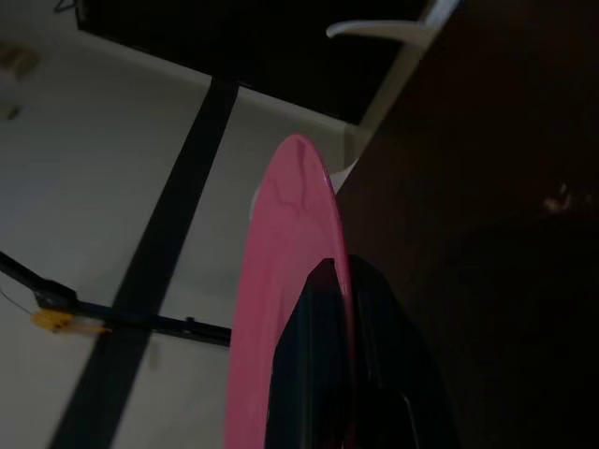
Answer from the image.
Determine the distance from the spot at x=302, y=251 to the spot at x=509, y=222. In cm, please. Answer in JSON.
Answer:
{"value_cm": 13.4}
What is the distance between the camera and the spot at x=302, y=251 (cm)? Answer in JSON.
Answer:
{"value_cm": 18.5}
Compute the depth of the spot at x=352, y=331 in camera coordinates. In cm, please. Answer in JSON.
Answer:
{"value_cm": 7.5}
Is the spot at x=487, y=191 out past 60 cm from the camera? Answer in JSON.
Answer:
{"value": false}
